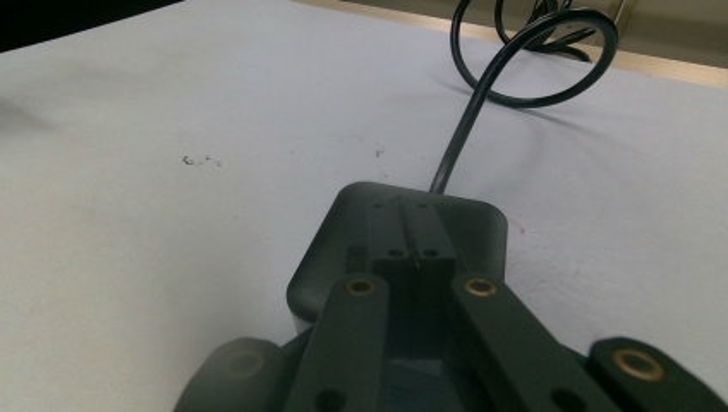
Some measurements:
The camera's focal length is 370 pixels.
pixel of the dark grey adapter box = 332,253
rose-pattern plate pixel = Can't see any rose-pattern plate.
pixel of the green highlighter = Not in view.
